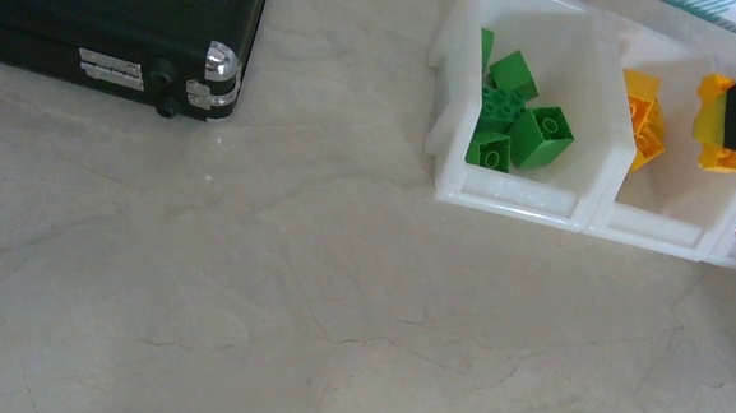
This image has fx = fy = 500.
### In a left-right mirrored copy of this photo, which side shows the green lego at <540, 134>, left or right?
Left.

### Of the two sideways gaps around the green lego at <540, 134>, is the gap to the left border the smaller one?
No.

